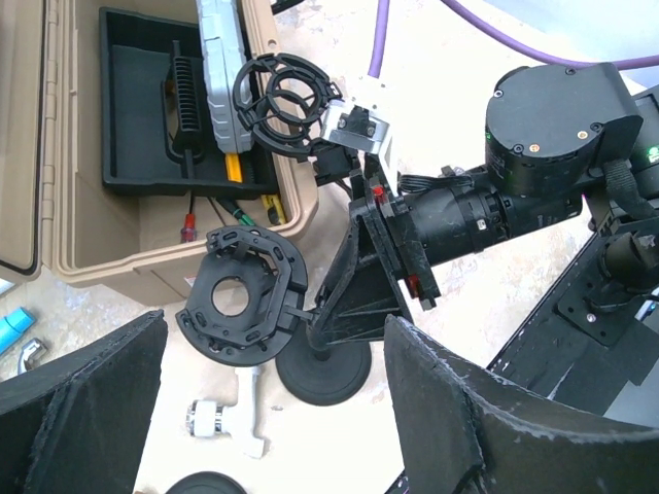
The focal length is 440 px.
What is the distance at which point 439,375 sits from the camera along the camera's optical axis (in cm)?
9.5

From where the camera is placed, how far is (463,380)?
3.62 inches

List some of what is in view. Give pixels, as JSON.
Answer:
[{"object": "shock mount", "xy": [243, 298]}]

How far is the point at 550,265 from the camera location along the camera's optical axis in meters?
0.554

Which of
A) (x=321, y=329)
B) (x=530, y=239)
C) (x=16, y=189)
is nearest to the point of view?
(x=321, y=329)

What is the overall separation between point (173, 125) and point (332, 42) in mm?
291

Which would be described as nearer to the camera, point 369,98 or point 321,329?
point 369,98

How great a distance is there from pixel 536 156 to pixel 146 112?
1.648 ft

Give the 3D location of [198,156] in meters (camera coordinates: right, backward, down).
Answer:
(-0.168, -0.555, -0.115)

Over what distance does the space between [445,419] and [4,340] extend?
0.581m

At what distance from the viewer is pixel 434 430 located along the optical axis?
3.80 inches

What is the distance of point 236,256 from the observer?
0.979 feet

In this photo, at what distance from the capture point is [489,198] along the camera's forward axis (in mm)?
295

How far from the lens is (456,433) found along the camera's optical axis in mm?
84

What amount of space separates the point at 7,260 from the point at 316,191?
259 millimetres

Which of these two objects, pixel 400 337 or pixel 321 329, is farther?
pixel 321 329

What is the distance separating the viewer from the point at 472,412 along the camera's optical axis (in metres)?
0.078

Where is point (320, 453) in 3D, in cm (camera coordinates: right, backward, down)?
(-1.0, -47.3, 22.2)
